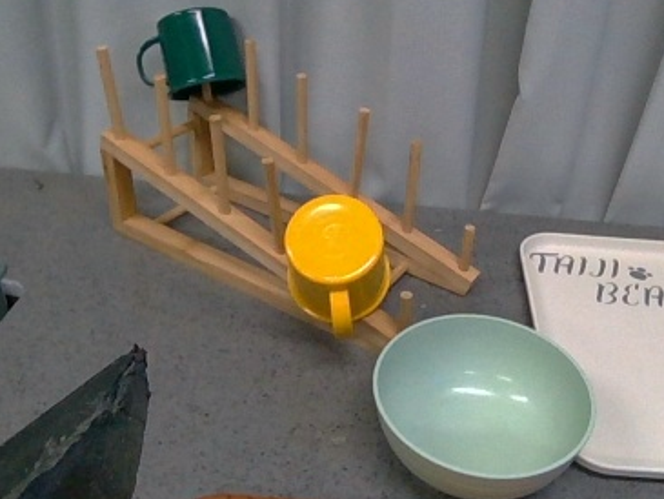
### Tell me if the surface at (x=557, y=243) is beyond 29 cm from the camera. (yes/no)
yes

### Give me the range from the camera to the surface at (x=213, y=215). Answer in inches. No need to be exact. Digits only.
23

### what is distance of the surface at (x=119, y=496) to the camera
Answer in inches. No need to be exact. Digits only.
4

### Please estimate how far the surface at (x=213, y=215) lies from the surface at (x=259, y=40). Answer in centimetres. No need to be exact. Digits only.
19

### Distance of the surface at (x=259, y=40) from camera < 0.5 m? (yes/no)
no

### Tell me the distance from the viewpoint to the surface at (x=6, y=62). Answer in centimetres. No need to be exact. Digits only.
71

